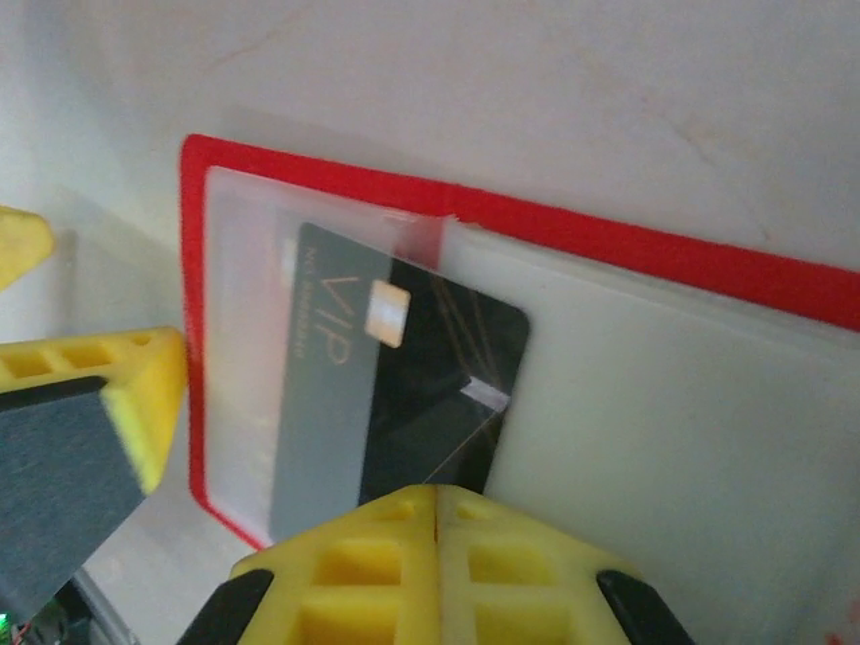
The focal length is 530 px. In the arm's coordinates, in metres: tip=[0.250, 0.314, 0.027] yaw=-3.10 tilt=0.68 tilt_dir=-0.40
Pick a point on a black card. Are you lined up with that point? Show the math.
Black card: pixel (403, 375)
Spot straight below the gripper: (469, 486)
Error right in the picture ≈ -0.016 m
Error up in the picture ≈ 0.020 m
Picture right, in the arm's axes = (cos(yaw), sin(yaw)) = (cos(-3.10), sin(-3.10)) = (-0.999, -0.042)
Picture up, in the arm's axes = (-sin(yaw), cos(yaw)) = (0.042, -0.999)
Move = error right × picture right + error up × picture up = -0.016 × (-0.999, -0.042) + 0.020 × (0.042, -0.999) = (0.017, -0.019) m
Target = tip + move = (0.250, 0.314) + (0.017, -0.019) = (0.267, 0.295) m
Distance to move = √(0.017² + (-0.019)²) = 0.025 m
Lined up (within 0.02 m)? 0.025 ≥ 0.02, so no
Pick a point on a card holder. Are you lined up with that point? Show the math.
Card holder: pixel (645, 249)
Spot straight below the gripper: (469, 486)
Error right in the picture ≈ 0.029 m
Error up in the picture ≈ 0.047 m
Picture right, in the arm's axes = (cos(yaw), sin(yaw)) = (cos(-3.10), sin(-3.10)) = (-0.999, -0.042)
Picture up, in the arm's axes = (-sin(yaw), cos(yaw)) = (0.042, -0.999)
Move = error right × picture right + error up × picture up = 0.029 × (-0.999, -0.042) + 0.047 × (0.042, -0.999) = (-0.027, -0.048) m
Target = tip + move = (0.250, 0.314) + (-0.027, -0.048) = (0.223, 0.266) m
Distance to move = √((-0.027)² + (-0.048)²) = 0.055 m
Lined up (within 0.02 m)? 0.055 ≥ 0.02, so no
